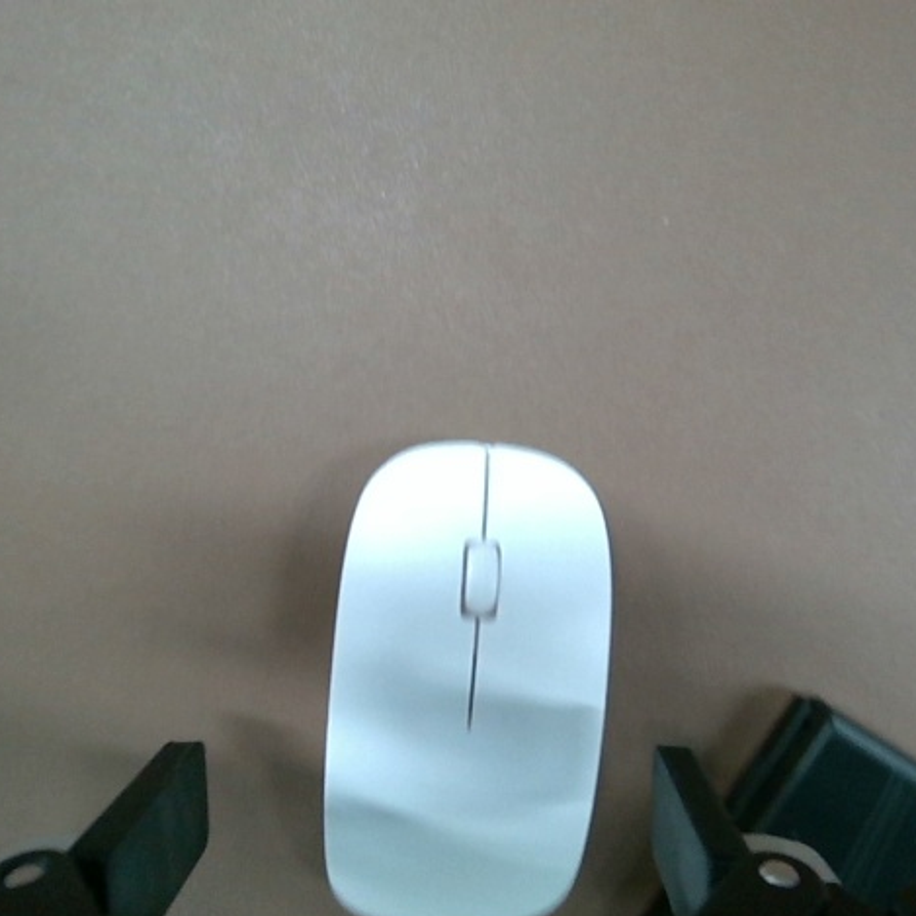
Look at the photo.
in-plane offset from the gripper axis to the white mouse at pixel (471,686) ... 0.9 centimetres to the right, 2.1 centimetres up
